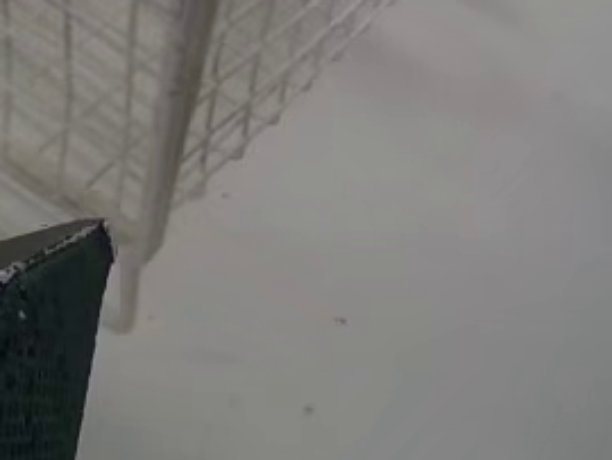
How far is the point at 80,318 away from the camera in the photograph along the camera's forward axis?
9.0cm

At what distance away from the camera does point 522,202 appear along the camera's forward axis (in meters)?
0.260

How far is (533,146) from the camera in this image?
0.272 metres

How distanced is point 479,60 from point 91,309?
0.215 metres

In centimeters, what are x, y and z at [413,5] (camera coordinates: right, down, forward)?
(3.5, -7.3, 28.8)

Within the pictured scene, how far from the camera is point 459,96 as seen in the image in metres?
0.274

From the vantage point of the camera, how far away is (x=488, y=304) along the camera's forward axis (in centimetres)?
24.0

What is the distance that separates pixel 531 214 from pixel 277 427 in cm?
10.0

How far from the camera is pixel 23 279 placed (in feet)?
0.248

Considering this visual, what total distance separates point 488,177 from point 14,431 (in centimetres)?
20.6

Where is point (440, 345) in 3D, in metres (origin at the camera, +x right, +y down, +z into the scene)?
(0.035, 0.030, 0.230)

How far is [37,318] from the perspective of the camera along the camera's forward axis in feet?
0.256

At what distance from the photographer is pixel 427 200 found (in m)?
0.251

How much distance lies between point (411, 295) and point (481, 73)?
86 millimetres

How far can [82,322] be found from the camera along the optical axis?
0.090 meters

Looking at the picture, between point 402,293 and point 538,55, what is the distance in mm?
107

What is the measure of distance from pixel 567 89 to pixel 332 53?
80mm

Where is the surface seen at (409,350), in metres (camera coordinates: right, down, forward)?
(0.026, 0.030, 0.227)
